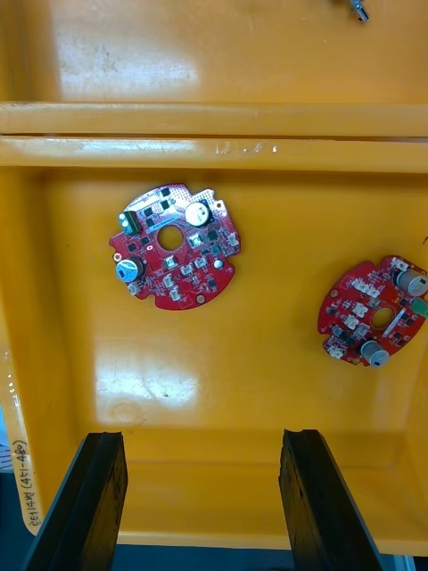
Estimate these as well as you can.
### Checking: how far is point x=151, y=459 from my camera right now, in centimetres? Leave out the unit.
33.3

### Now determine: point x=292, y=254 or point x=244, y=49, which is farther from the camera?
point x=292, y=254

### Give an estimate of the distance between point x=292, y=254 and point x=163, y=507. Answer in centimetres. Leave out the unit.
23.9

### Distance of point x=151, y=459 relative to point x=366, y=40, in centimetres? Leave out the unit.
37.6

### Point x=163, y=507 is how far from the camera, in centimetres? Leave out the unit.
29.7

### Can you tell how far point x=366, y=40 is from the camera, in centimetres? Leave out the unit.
21.7

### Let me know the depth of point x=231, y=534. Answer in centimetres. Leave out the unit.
27.8

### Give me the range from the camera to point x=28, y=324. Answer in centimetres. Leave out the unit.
24.3

